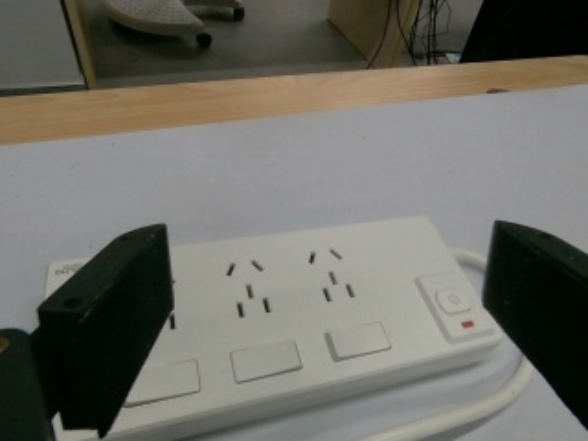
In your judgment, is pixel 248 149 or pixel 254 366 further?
pixel 248 149

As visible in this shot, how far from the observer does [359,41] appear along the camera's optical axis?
1.754 m

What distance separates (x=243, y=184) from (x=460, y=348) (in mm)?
168

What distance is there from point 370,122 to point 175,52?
1.453 m

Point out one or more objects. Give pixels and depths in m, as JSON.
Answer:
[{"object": "power strip", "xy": [291, 311], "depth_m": 0.191}, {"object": "switch", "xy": [451, 304], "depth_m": 0.206}]

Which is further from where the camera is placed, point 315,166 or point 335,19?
point 335,19

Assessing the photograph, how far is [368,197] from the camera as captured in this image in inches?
11.41

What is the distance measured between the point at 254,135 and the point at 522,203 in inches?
8.58

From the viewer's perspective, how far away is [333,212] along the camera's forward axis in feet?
0.901

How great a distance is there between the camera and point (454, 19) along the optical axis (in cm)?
167.7

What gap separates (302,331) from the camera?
18.5 centimetres

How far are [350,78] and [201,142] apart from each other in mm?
220

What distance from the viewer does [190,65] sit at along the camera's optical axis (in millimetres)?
1523

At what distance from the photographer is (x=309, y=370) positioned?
0.174 m

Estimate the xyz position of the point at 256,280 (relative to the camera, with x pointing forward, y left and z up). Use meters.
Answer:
(0.200, 0.019, -0.030)

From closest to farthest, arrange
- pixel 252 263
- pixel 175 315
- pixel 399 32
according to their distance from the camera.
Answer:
pixel 175 315
pixel 252 263
pixel 399 32

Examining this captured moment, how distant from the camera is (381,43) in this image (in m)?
1.628

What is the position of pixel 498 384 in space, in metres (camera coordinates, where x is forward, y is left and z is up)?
(0.209, -0.107, -0.086)
